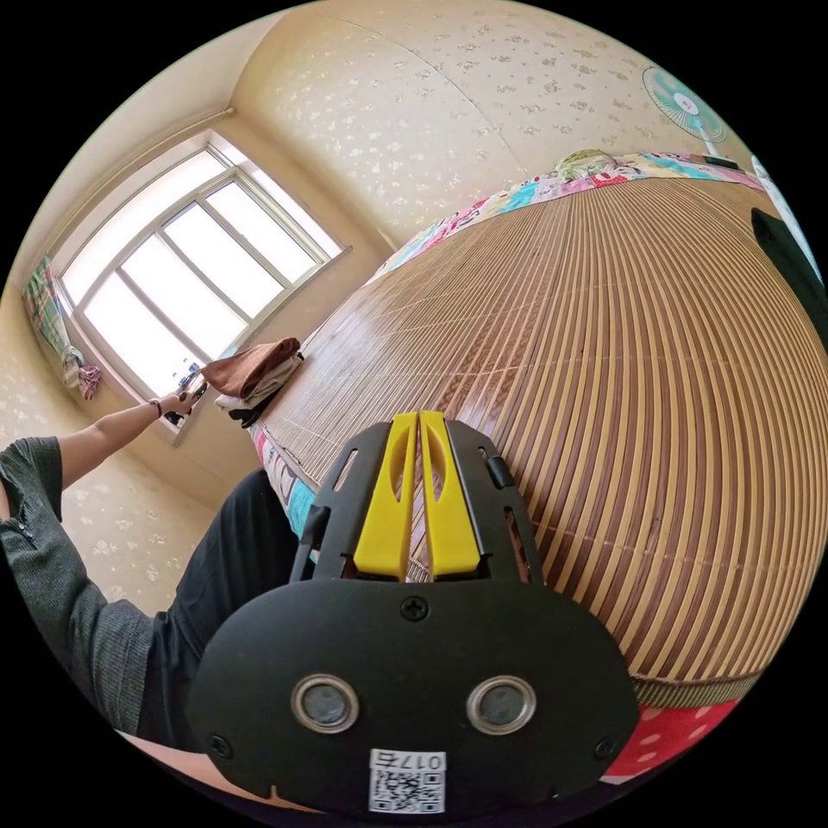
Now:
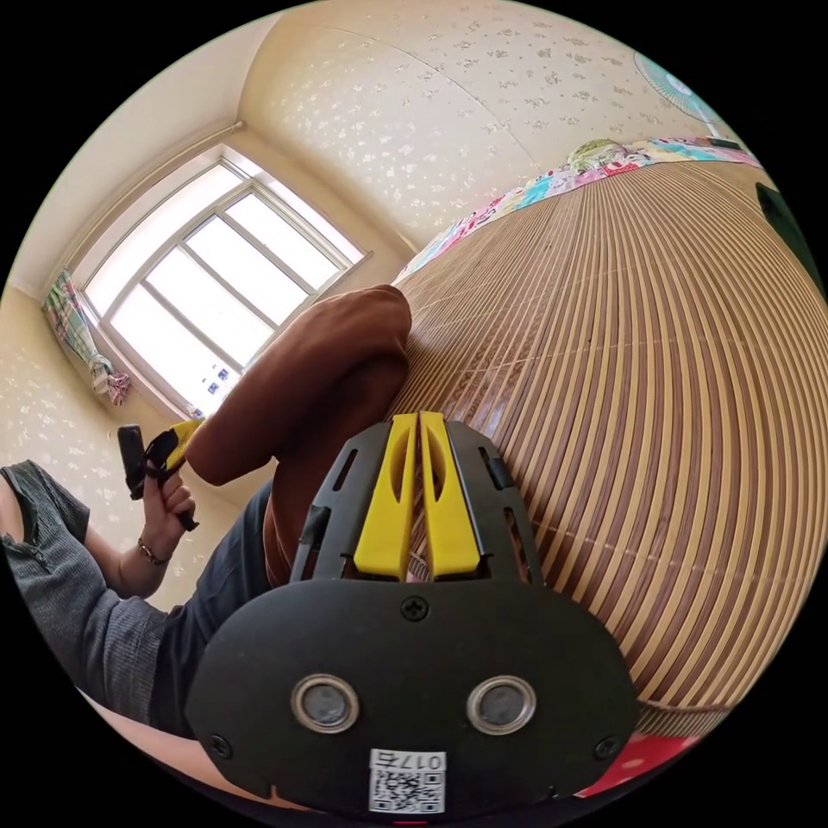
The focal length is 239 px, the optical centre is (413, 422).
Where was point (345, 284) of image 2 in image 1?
[321, 278]
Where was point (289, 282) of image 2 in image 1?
[265, 274]
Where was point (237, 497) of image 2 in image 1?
[210, 497]
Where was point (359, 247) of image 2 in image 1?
[338, 242]
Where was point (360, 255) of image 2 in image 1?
[338, 250]
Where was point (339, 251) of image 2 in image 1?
[317, 244]
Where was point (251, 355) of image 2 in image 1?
[223, 349]
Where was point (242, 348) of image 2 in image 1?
[214, 342]
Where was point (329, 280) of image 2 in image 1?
[306, 274]
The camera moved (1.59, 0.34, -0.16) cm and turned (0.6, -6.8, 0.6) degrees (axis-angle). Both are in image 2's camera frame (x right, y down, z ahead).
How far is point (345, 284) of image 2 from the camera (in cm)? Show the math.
In image 1: (321, 278)
Lens distortion: too large to triangulate
Depth by eye ≈ 164.7 cm
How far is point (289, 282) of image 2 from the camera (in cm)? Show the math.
In image 1: (265, 274)
Lens distortion: too large to triangulate
Depth by eye ≈ 159.0 cm
